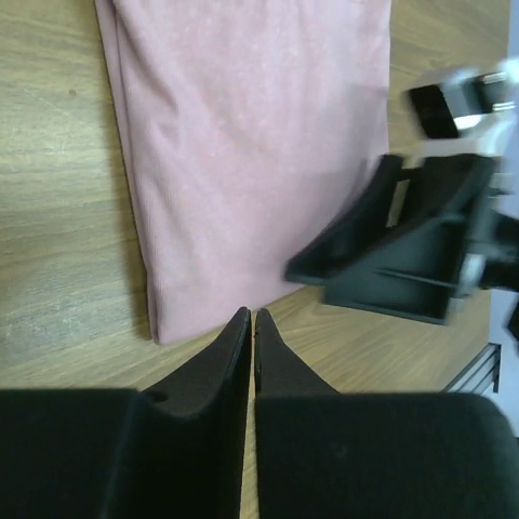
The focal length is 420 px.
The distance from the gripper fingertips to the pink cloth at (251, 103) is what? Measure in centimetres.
My estimate: 15 centimetres.

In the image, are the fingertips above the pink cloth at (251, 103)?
No.

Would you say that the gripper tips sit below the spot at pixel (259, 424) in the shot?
No.

